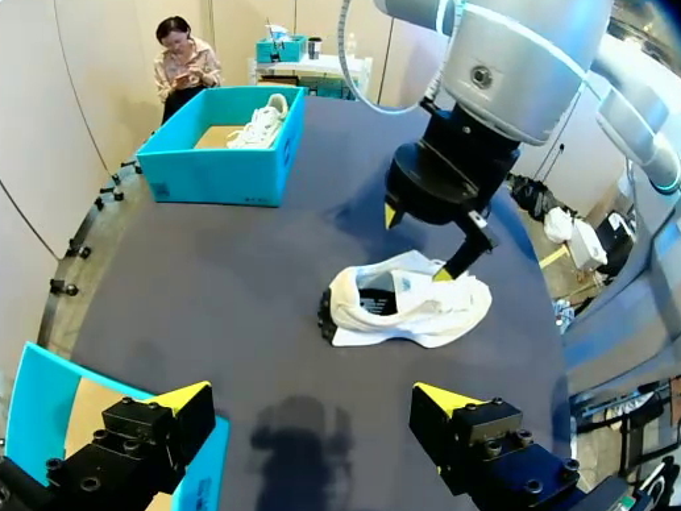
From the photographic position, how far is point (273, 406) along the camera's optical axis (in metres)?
0.33

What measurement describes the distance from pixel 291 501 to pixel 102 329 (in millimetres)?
421

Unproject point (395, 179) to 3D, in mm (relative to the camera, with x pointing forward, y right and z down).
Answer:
(206, 43, -58)

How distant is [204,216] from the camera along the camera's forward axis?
52.2 cm

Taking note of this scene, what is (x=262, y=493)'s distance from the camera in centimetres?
25.3

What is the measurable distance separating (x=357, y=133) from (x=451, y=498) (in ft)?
2.95

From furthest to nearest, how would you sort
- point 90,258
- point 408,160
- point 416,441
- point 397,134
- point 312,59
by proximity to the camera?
1. point 312,59
2. point 90,258
3. point 397,134
4. point 416,441
5. point 408,160

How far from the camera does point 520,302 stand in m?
0.50

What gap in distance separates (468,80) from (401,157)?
8.3 centimetres

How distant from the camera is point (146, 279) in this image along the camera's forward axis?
0.42m

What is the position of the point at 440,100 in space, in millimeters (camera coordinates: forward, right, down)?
(1878, 816, -1242)

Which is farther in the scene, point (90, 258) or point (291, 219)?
point (90, 258)

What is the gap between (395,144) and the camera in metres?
0.79

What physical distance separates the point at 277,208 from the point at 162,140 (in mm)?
327

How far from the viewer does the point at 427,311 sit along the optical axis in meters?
0.36

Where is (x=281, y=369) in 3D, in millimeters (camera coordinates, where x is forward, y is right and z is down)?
(367, -83, 162)

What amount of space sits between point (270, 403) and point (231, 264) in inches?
9.78

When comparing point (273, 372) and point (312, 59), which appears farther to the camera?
point (312, 59)

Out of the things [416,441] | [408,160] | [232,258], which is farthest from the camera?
[232,258]

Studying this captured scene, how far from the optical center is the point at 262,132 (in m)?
0.57

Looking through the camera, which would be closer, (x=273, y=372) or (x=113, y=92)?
(x=273, y=372)

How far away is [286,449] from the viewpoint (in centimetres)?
29.8

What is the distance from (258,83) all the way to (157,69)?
73.5 cm
